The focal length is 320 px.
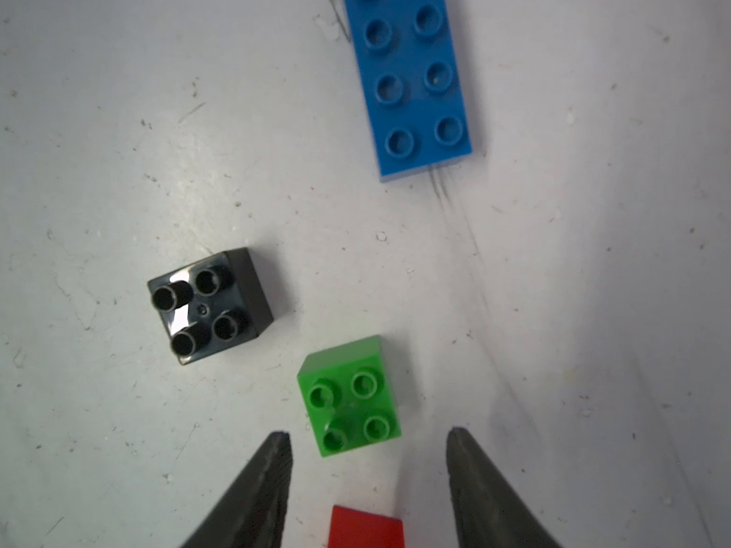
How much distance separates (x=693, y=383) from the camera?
0.445 ft

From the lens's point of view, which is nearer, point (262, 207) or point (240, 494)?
point (240, 494)

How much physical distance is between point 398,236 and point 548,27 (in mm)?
92

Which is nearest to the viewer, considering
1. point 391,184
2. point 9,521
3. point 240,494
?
point 240,494

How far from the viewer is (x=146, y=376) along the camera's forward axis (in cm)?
14.0

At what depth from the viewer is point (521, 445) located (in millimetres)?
141

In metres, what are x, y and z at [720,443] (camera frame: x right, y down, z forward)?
(0.152, 0.068, 0.139)

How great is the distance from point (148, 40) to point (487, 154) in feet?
0.45

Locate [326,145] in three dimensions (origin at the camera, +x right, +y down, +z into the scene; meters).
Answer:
(-0.015, -0.047, 0.125)

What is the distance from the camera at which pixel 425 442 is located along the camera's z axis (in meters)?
0.14

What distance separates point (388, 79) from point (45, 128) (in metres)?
0.14

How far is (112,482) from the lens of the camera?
5.80 inches

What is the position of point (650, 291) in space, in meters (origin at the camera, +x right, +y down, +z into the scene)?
(0.116, 0.007, 0.131)

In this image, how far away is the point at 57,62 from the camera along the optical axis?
123mm

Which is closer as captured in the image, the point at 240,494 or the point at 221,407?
the point at 240,494

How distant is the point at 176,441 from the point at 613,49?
0.763ft

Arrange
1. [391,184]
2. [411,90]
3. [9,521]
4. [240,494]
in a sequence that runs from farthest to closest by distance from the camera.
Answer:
[9,521]
[391,184]
[411,90]
[240,494]

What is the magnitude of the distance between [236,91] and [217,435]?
0.443ft

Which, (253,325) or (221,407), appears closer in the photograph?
(253,325)

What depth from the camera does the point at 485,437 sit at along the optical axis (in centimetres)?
14.1

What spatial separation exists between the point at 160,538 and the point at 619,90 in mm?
264

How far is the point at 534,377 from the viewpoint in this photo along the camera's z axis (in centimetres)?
13.7

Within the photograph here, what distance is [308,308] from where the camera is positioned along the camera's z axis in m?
0.14
